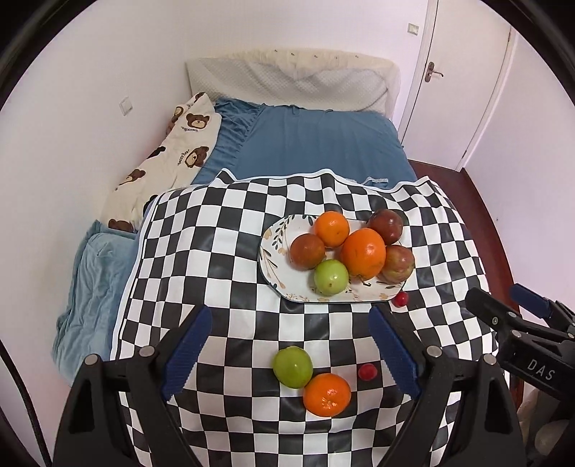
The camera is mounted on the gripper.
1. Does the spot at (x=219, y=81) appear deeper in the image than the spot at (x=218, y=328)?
yes
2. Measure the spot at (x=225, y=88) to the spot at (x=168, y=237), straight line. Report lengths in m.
1.45
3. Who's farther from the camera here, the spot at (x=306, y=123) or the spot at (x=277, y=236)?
spot at (x=306, y=123)
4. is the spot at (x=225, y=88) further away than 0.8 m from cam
yes
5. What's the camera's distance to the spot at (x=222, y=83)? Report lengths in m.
1.25
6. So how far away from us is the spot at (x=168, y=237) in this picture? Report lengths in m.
0.38
